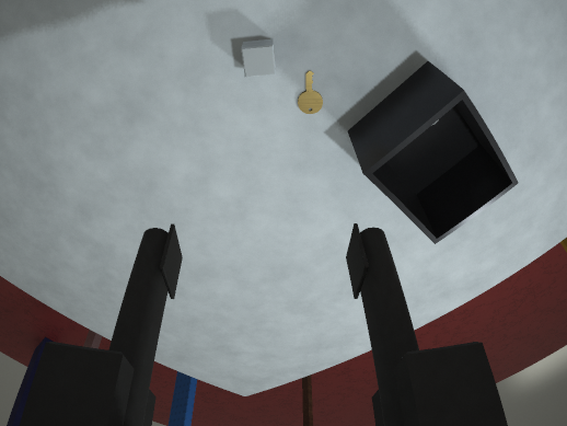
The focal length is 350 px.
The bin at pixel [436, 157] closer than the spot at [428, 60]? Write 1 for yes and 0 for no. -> 0
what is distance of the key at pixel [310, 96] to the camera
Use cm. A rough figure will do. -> 36 cm
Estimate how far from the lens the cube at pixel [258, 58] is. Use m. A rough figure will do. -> 0.31 m
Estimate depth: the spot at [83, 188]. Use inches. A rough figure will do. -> 17 in
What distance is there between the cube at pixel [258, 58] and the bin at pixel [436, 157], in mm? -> 253 mm
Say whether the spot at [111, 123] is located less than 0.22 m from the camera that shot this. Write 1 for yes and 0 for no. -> 0
